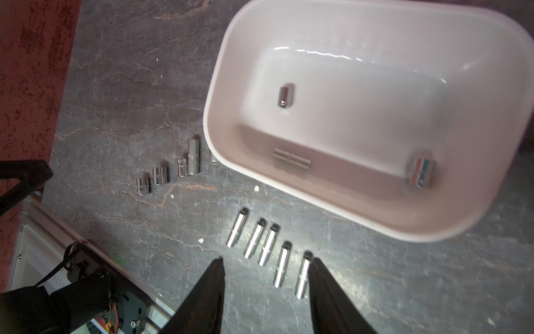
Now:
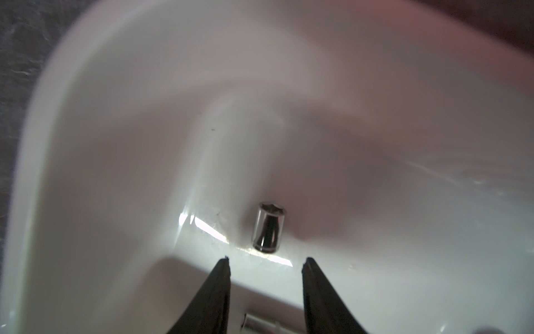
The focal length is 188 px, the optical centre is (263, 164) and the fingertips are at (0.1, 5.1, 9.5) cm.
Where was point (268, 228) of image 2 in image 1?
[284, 95]
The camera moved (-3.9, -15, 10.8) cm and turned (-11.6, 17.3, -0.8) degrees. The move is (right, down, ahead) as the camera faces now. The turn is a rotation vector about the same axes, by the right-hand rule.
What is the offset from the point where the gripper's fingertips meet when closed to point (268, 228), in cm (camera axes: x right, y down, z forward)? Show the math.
In image 1: (284, 95)
Lens distortion: small, but non-square pixels can throw off triangulation
Estimated depth ~ 10.7 cm
Right of the camera ~ 0.3 cm
Down from the camera ~ 3.4 cm
From the fingertips = (right, down, depth) - fingertips = (0.3, 3.4, 10.7) - (0.1, 5.1, 9.5) = (0.2, -1.7, 1.2) cm
If I closed now, would that point be between the fingertips? no
